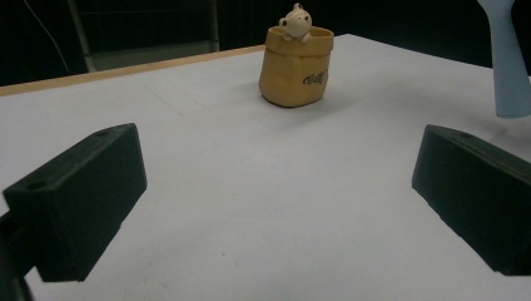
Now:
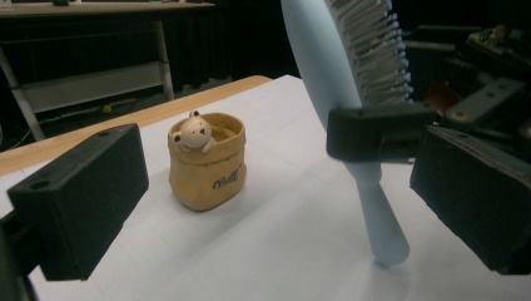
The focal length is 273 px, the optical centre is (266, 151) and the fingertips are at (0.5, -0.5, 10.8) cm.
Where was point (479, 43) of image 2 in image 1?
out of view
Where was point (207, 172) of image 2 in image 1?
[301, 65]
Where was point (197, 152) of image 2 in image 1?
[297, 42]
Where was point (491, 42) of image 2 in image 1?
out of view
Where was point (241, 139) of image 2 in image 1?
[330, 43]
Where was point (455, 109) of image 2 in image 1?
out of view
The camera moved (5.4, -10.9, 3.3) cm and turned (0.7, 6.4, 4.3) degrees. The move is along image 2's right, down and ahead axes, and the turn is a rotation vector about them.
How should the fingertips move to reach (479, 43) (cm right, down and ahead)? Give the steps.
Same point in image 1: out of view, so can't triangulate
Estimated depth ≈ 14.1 cm
Right of the camera = (x - centre x) × depth / focal length = (479 - 266) × 14.1 / 273 = 11.0 cm
Down from the camera = (y - centre y) × depth / focal length = (43 - 151) × 14.1 / 273 = -5.6 cm
From the fingertips = (right, down, depth) - fingertips = (11.0, -5.6, 14.1) - (0.5, -0.5, 10.8) = (10.5, -5.1, 3.3) cm
Between the fingers? no
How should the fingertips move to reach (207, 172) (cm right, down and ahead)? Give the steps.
Same point in image 1: (301, 65)
Lens distortion: small
Corrected for the turn = (301, 65) rotated by (-0.7, -6.4, -4.3) degrees = (264, 68)
Disparity in y = 68 - 172 = -104 px
Pixels from centre = 68 - 151 = -83 px
Depth = (focal length × move down - pixels from centre × move ahead) / disparity = (273 × (-10.9) - (-83) × 3.3) / (-104) = (-2975.7 - (-273.9)) / (-104) = -2701.8 / (-104) = 26.0 cm
Right of the camera = (x - centre x) × depth / focal length = (207 - 266) × 26.0 / 273 = -5.6 cm
Down from the camera = (y - centre y) × depth / focal length = (172 - 151) × 26.0 / 273 = 2.0 cm
From the fingertips = (right, down, depth) - fingertips = (-5.6, 2.0, 26.0) - (0.5, -0.5, 10.8) = (-6.1, 2.5, 15.2) cm
Between the fingers? no
